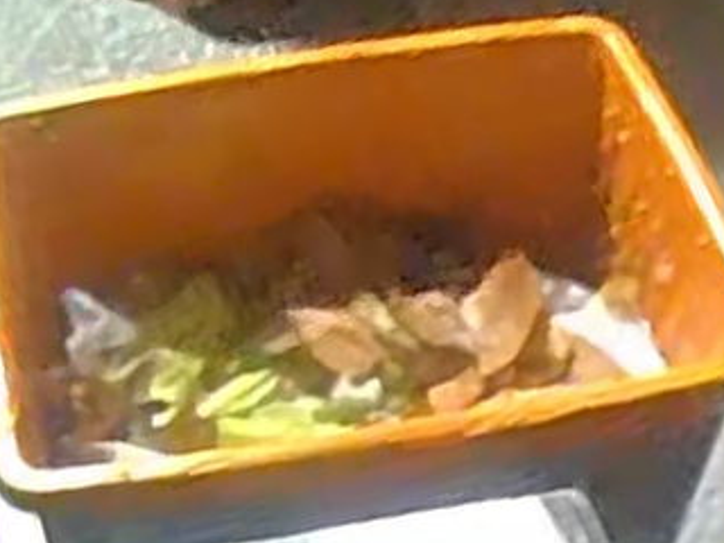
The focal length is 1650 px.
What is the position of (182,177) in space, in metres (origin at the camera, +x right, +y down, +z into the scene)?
(-0.120, -0.063, 1.093)

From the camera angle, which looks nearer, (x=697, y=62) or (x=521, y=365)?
(x=521, y=365)

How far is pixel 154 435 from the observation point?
1.08 meters

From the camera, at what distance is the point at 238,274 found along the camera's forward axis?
3.747 feet

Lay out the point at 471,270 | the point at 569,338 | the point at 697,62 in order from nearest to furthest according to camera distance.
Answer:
the point at 569,338 → the point at 471,270 → the point at 697,62

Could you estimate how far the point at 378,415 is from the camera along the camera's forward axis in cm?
108.6

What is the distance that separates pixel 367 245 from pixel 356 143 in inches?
3.09

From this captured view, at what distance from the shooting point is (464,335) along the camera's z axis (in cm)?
106.9

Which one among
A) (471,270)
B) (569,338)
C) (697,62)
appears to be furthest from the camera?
(697,62)

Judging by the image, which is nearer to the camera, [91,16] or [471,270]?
[471,270]

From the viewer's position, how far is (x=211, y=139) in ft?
3.57

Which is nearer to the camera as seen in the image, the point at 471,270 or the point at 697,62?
the point at 471,270

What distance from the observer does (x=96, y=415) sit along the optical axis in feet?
3.58

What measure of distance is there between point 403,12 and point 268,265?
122.8 centimetres

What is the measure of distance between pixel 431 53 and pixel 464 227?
0.13 m

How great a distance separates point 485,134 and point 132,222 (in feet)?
0.82

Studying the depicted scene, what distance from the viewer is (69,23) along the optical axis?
7.031 feet

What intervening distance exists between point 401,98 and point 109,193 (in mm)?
207

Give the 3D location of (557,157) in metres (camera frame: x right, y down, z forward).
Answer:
(0.136, -0.080, 1.157)

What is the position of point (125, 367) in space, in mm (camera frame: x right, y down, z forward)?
(-159, 65, 1107)

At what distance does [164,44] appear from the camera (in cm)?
219.1

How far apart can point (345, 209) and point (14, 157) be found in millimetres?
234

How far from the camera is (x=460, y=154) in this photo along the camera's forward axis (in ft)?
3.76
